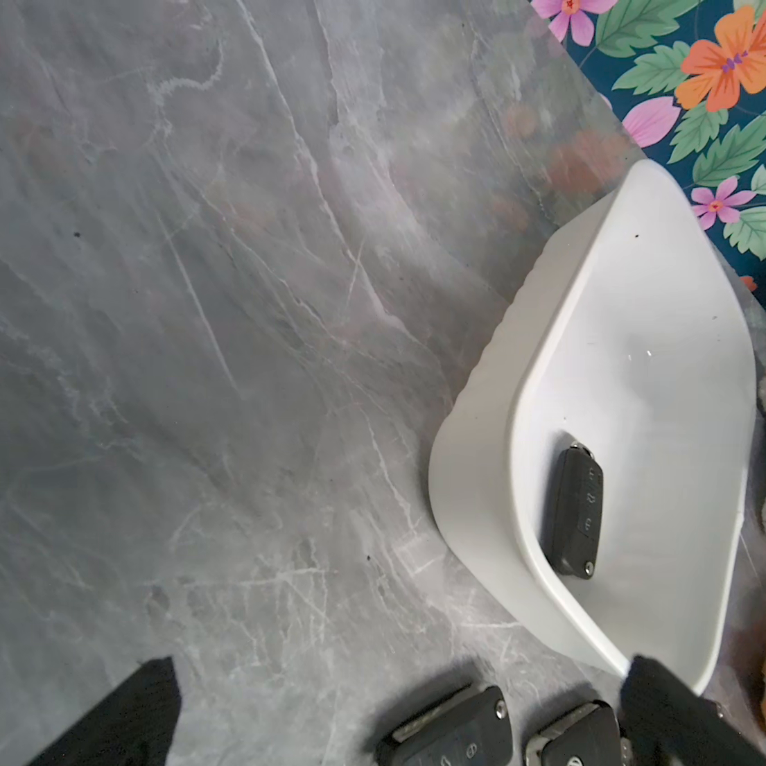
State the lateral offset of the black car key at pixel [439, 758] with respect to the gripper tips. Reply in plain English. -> Measured left/right from the fingertips, the black car key at pixel [439, 758] sits 0.011 metres to the right.
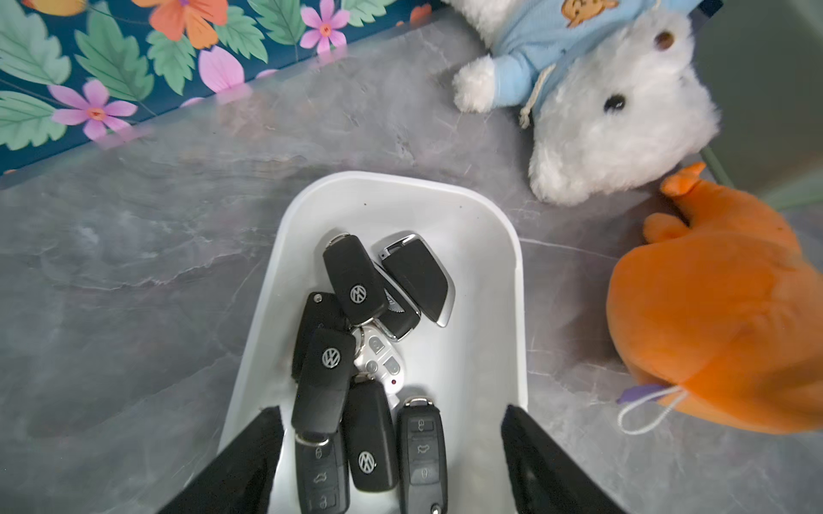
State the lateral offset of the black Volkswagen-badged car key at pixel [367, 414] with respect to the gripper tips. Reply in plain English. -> Measured left/right from the fingertips, the black Volkswagen-badged car key at pixel [367, 414] sits 0.021 metres to the left.
